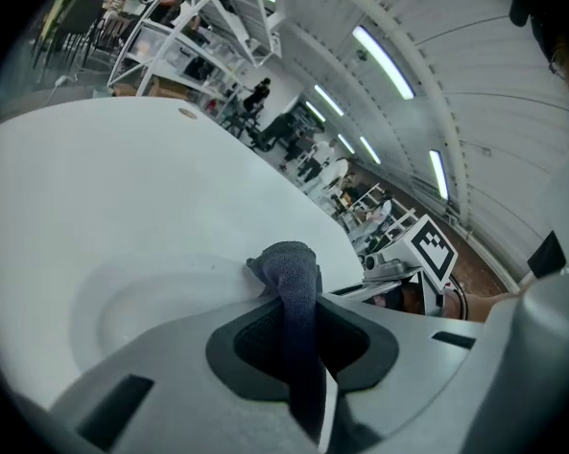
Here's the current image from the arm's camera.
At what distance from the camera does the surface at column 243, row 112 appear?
approx. 242.5 centimetres
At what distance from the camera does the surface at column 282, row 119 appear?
approx. 218.3 centimetres
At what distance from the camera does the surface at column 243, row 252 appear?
approx. 17.2 centimetres
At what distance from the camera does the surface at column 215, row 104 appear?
approx. 237.9 centimetres
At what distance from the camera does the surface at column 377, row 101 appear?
approx. 240.3 centimetres
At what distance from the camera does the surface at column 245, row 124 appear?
approx. 242.5 centimetres
